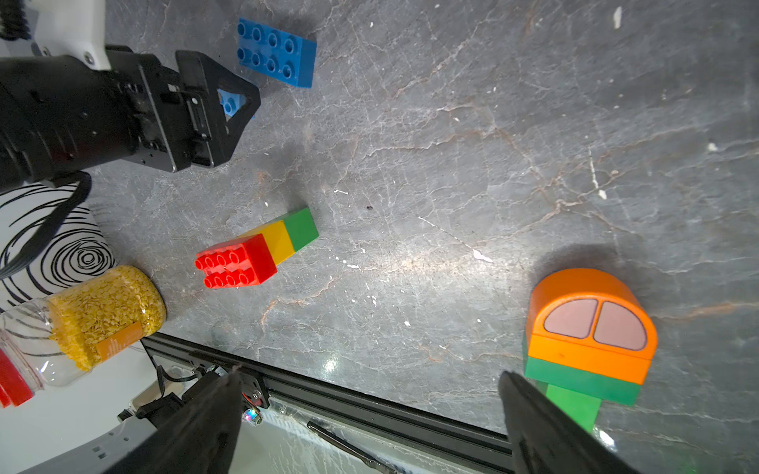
longest side of the blue brick near (272, 51): 0.066 m
the blue brick near (272, 51) depth from viewpoint: 0.211 m
